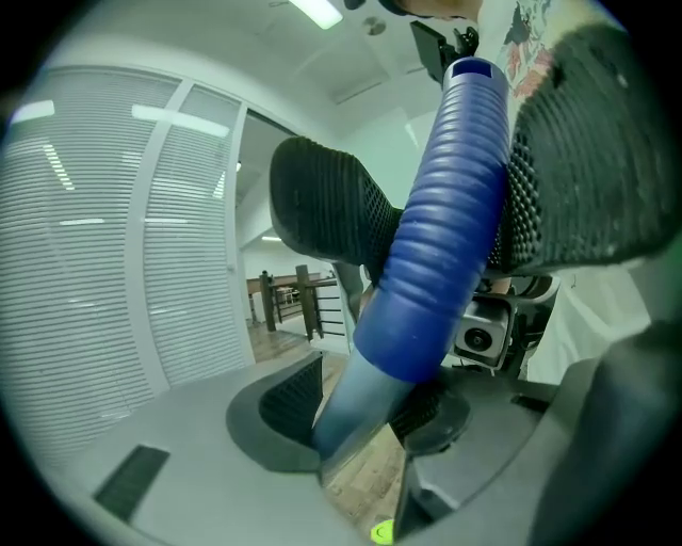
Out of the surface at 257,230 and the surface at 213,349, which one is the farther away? The surface at 257,230.
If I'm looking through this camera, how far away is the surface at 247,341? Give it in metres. Around 0.80 m.
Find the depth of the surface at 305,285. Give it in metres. Around 2.68 m.
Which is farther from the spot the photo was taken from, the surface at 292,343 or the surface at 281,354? The surface at 292,343.
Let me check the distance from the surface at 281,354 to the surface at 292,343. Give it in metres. Around 0.40 m.
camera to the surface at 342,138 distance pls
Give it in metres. Around 1.45 m.
